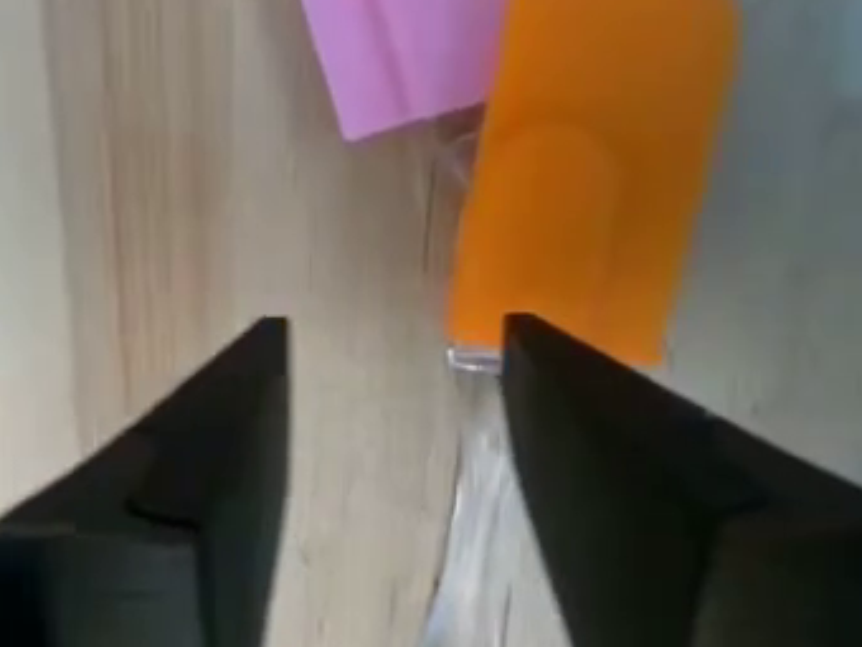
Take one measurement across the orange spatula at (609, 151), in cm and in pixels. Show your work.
Actual size: about 3.0 cm
Edge pixels: (485, 125), (705, 172)
Size in the image = sqrt((705 - 485)^2 + (172 - 125)^2) = 225 px
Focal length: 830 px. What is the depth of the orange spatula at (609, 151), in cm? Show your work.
Depth = focal length * actual size / size in the image = 830 * 3.0 / 225 = 11.1 cm
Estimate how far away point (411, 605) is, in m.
0.143
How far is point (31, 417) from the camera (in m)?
0.144
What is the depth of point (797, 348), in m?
0.128
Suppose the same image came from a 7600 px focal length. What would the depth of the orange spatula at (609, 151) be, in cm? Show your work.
Depth = focal length * actual size / size in the image = 7600 * 3.0 / 225 = 101.3 cm
